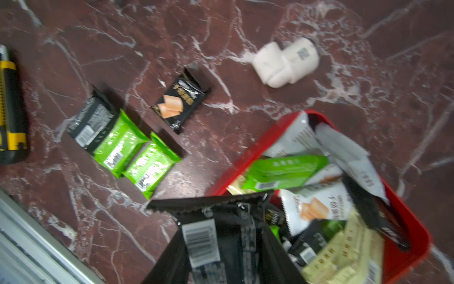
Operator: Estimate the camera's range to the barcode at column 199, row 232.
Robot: 75 millimetres
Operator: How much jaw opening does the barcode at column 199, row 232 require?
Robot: 15 millimetres
